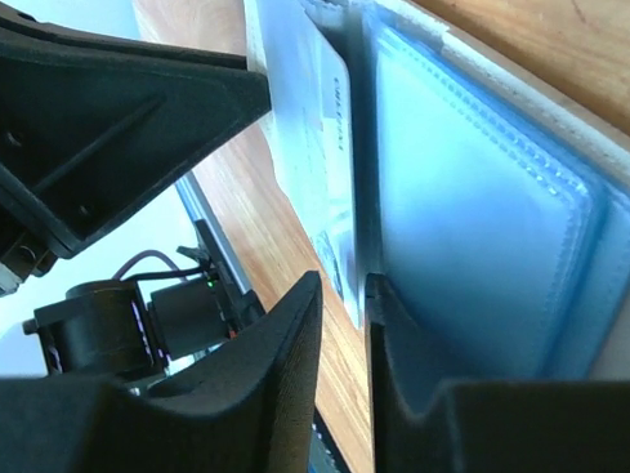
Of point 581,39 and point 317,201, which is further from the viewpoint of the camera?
point 317,201

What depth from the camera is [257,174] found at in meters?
0.284

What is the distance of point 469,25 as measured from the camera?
0.091m

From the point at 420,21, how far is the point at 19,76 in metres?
0.130

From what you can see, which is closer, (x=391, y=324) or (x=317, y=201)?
(x=391, y=324)

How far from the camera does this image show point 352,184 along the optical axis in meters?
0.130

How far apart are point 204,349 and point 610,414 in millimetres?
477

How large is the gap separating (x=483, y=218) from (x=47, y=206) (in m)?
0.140

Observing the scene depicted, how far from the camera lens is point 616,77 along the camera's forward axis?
67 millimetres

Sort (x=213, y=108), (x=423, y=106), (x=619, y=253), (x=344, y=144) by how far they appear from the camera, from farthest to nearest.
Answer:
(x=213, y=108) → (x=344, y=144) → (x=423, y=106) → (x=619, y=253)

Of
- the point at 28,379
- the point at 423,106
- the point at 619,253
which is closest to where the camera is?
the point at 28,379

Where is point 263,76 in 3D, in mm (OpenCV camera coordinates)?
(-17, -53, 183)

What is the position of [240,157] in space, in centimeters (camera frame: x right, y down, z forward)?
(-4.0, -4.4, 30.9)

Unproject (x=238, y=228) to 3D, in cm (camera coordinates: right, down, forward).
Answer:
(-5.0, -0.6, 38.3)

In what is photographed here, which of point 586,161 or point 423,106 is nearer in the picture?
point 586,161

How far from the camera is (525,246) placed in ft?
0.267

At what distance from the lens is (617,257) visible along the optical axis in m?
0.067

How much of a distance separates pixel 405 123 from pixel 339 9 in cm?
3.1

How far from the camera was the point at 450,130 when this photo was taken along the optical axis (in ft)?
0.301

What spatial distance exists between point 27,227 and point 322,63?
113 mm

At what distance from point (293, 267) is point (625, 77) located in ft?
0.705

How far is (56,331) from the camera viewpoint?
43.6cm

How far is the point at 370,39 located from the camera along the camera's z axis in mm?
109
